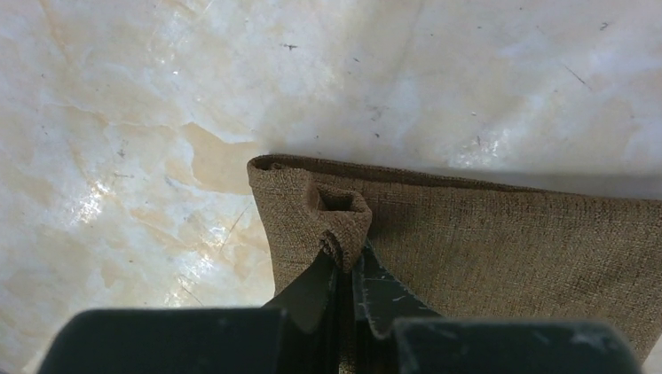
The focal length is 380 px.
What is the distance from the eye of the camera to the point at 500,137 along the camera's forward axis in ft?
0.454

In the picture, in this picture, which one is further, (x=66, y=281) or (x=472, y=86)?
(x=66, y=281)

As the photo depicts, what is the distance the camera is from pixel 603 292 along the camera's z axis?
0.500 ft

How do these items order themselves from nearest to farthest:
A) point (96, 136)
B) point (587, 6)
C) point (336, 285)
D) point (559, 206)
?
point (336, 285), point (587, 6), point (559, 206), point (96, 136)

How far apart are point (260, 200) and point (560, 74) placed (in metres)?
0.116

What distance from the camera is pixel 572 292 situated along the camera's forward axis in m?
0.155

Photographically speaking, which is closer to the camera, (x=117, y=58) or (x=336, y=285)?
(x=336, y=285)

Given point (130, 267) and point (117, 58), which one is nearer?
point (117, 58)

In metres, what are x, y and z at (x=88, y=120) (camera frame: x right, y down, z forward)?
(-0.101, -0.028, 0.164)

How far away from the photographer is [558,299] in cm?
15.9

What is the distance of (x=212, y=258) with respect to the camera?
0.189 metres

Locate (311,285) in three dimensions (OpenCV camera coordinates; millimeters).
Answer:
(-5, 24, 92)

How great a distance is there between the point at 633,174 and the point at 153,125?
0.187m

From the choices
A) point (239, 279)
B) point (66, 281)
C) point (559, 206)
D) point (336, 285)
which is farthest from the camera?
point (66, 281)

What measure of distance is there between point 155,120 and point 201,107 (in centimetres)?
2.2

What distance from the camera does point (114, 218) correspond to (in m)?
0.186

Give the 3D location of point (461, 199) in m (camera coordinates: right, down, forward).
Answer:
(0.050, 0.005, 0.145)

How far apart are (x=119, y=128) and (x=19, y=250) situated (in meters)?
0.106

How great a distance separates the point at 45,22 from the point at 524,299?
0.220 m

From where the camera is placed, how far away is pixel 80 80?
155mm

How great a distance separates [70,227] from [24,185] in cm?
2.7

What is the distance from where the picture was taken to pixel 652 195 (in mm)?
139

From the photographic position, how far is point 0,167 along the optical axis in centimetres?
18.3
